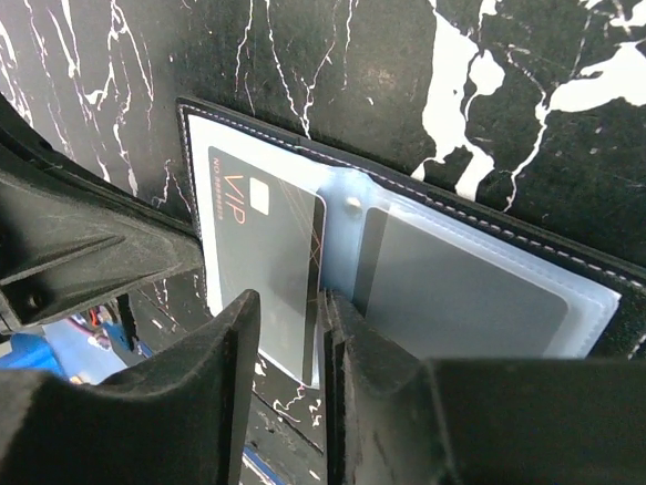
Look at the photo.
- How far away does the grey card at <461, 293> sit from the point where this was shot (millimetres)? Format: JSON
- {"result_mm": 111}
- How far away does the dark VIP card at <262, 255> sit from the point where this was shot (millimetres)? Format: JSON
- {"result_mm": 156}
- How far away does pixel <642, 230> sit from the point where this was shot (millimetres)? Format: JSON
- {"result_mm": 87}
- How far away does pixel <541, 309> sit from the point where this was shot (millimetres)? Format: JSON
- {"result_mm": 99}
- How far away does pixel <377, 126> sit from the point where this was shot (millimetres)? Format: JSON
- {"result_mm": 118}
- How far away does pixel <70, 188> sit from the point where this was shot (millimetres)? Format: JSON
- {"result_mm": 172}
